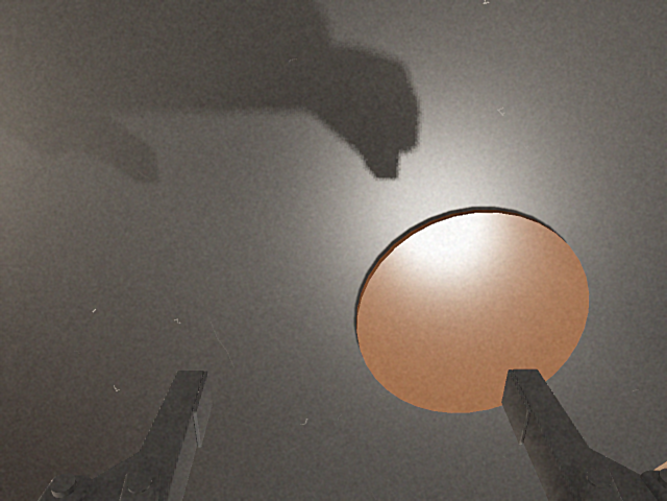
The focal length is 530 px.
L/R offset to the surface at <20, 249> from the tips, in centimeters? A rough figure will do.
13 centimeters to the left or so.
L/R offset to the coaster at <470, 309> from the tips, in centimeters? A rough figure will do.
6 centimeters to the right or so.
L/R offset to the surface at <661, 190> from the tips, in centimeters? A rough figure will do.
13 centimeters to the right or so.
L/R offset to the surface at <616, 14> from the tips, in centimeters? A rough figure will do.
10 centimeters to the right or so.
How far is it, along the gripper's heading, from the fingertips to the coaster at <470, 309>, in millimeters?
Around 85 millimeters forward.
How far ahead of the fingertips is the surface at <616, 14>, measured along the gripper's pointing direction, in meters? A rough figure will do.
Around 0.10 meters forward.
